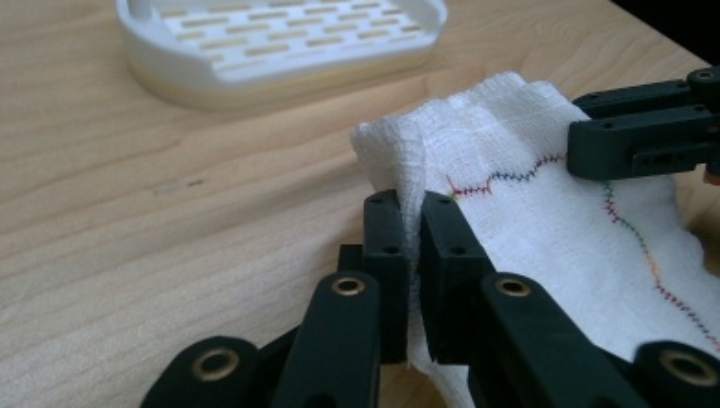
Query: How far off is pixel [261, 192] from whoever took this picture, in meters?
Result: 0.147 meters
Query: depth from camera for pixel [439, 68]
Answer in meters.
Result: 0.231 meters
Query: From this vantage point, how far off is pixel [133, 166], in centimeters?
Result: 14.0 centimeters
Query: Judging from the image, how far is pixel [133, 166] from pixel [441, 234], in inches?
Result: 4.5 inches
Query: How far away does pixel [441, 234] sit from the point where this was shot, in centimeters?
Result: 8.2 centimeters
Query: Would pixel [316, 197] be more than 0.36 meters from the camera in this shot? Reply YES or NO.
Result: NO
